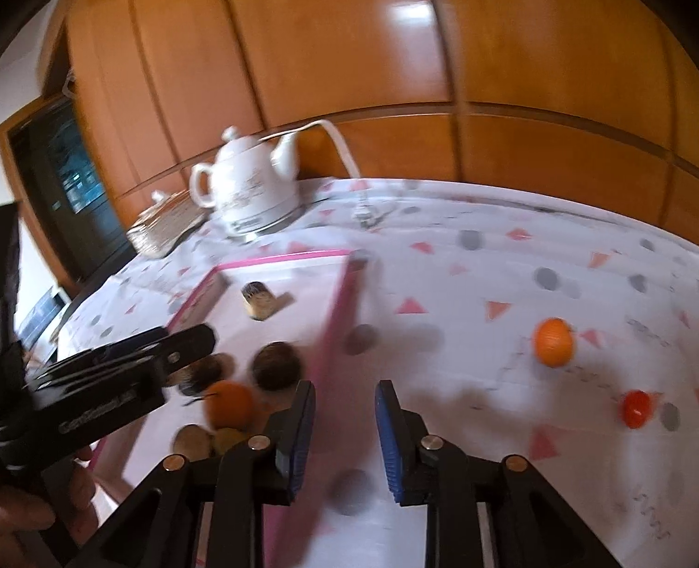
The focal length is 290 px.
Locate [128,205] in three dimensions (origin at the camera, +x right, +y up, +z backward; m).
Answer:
(-1.035, 0.401, -1.015)

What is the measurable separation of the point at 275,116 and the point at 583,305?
58.7 centimetres

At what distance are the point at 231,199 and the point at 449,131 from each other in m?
0.36

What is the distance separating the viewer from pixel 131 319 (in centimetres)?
36.2

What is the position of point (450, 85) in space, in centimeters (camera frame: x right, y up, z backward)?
(15.0, 30.1, -33.1)

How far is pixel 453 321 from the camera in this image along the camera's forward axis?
23.8 cm

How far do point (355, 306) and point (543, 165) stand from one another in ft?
1.20

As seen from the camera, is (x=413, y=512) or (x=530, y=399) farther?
(x=530, y=399)

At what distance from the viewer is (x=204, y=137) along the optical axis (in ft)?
1.94

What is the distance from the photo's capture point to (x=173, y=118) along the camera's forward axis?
0.58m

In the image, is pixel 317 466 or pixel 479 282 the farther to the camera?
pixel 479 282

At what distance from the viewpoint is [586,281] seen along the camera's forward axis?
23.6 centimetres

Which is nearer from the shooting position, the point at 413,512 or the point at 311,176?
the point at 413,512

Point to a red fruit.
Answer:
[636,408]

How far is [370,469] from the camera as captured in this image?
14.6 centimetres

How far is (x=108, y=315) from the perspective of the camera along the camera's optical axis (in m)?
0.40

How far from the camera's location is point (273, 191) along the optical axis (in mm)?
431

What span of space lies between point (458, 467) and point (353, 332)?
17.6cm
